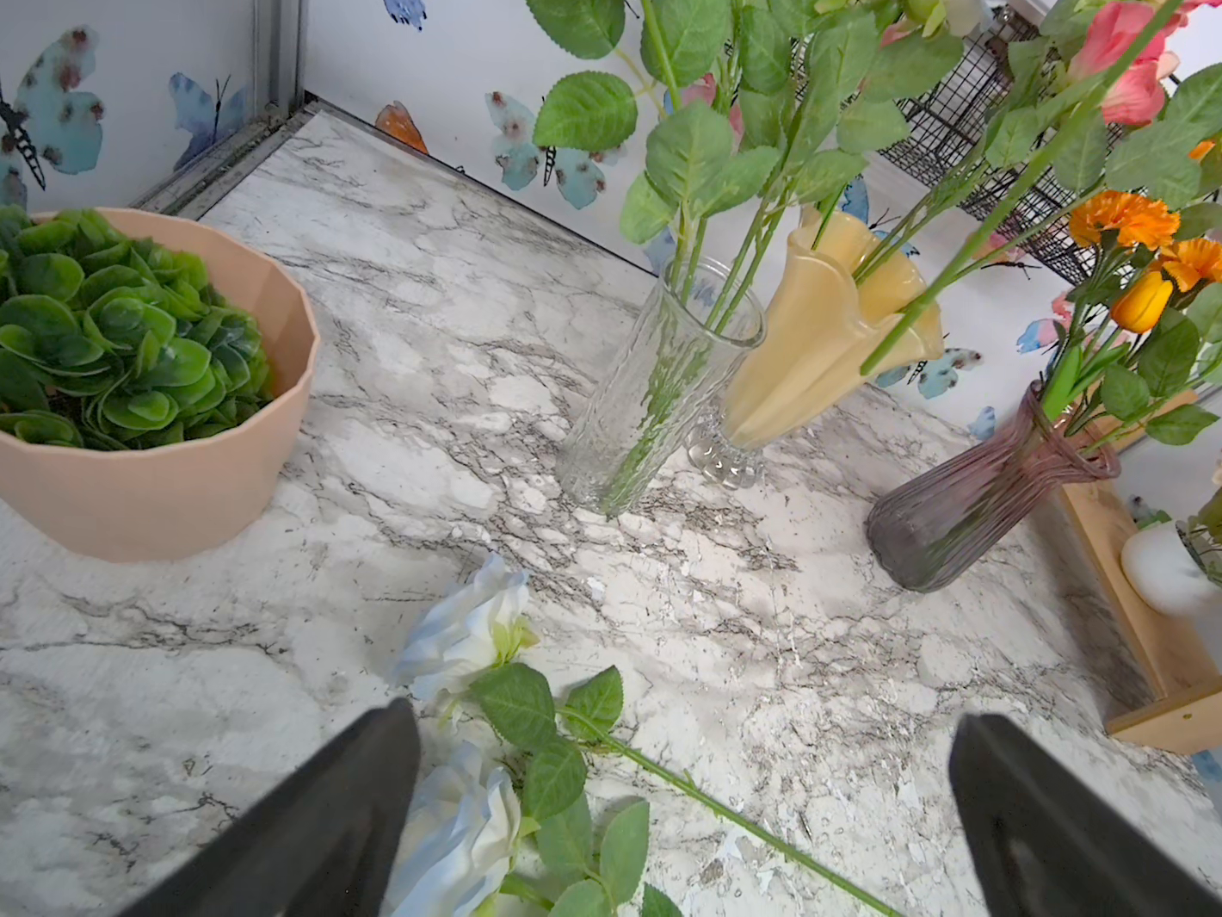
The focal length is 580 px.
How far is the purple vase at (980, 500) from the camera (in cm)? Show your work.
True size ≈ 19.7 cm
Endpoints: (886, 570), (1064, 438)
Size in the image = √((1064 - 886)² + (570 - 438)²) = 222 px
Depth = focal length · true size / size in the image = 580 · 19.7 / 222 = 51.5 cm
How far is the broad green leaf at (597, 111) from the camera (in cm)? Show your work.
True size ≈ 4.4 cm
Endpoints: (542, 106), (636, 115)
Size in the image = √((636 - 542)² + (115 - 106)²) = 94 px
Depth = focal length · true size / size in the image = 580 · 4.4 / 94 = 27.1 cm
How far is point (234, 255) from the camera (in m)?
0.309
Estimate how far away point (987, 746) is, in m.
0.086
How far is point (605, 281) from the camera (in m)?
0.653
